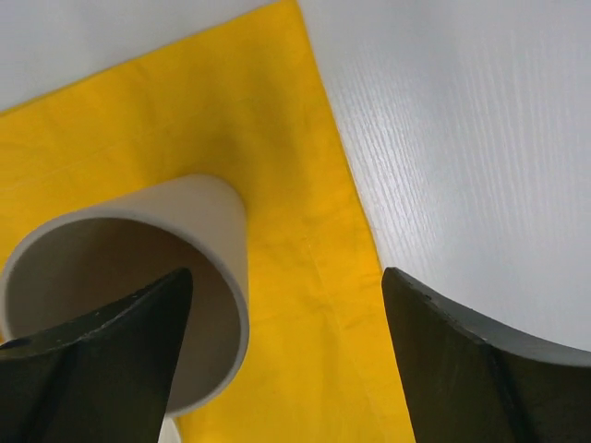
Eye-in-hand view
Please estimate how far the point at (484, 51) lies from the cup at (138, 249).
approximately 24.2 centimeters
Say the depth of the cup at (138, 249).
approximately 20.9 centimeters
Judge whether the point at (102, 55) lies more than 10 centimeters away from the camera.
yep
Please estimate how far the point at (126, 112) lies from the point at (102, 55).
approximately 3.4 centimeters
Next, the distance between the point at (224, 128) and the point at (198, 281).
approximately 9.7 centimeters
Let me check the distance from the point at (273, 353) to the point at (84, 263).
approximately 16.9 centimeters
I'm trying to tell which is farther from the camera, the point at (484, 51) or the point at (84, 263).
the point at (484, 51)
